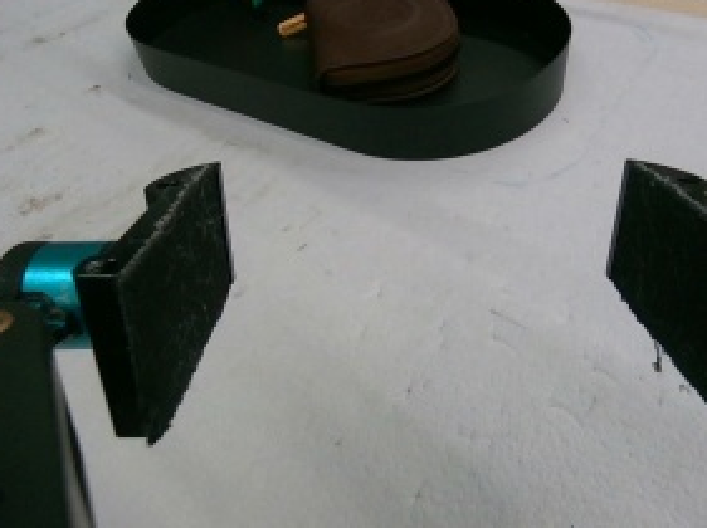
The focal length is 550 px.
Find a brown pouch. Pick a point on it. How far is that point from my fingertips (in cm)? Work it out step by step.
Where the fingertips would meet: pixel (419, 267), depth ~ 11.2 cm
Brown pouch: pixel (383, 26), depth ~ 30.2 cm
Forward = object depth - fingertip depth = 30.2 - 11.2 = 19.0 cm
Right of the fingertips ~ -0.4 cm
Down from the fingertips ~ -12.0 cm
Straight-line distance = sqrt(forward**2 + right**2 + down**2) = sqrt(19.0**2 + (-0.4)**2 + (-12.0)**2) = 22.5 cm
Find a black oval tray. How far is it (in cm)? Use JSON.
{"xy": [202, 36], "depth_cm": 39.0}
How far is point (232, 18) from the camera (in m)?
0.407
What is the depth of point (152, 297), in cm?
8.0
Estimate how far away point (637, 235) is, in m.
0.101
